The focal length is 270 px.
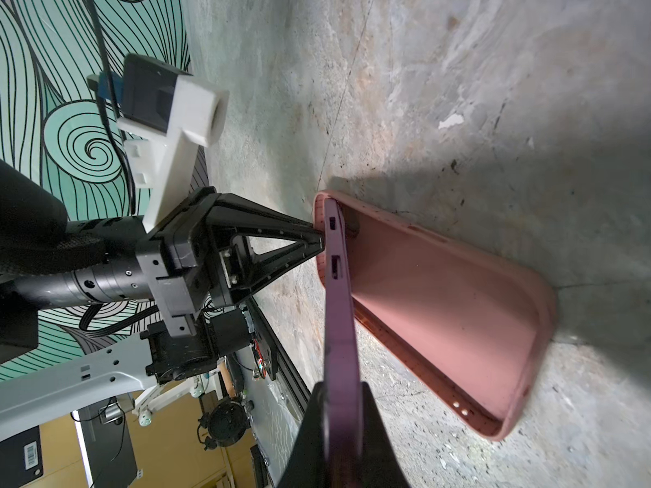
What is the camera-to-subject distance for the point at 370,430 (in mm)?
65

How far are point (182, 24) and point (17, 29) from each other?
0.23m

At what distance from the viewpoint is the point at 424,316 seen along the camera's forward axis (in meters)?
0.14

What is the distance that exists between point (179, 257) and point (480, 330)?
159 mm

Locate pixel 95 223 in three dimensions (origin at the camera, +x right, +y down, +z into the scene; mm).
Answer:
(-153, -13, 194)

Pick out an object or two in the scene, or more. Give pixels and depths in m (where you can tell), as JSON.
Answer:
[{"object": "phone", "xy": [339, 295]}, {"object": "case", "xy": [447, 303], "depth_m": 0.125}]

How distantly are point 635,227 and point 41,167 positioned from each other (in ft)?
2.48

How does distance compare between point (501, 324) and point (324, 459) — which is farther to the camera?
point (501, 324)

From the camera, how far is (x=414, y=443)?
0.17 m

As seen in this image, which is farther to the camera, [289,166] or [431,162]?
[289,166]

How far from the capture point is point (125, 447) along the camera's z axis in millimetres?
904

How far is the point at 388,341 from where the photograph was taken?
0.540 feet

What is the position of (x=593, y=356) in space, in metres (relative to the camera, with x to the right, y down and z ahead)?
(0.086, 0.034, 0.083)

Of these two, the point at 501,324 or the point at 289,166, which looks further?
the point at 289,166

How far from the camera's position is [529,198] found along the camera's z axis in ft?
0.29

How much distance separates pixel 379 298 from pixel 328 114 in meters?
0.12

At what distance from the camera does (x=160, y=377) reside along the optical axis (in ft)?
1.28

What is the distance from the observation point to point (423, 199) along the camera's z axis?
0.13 metres
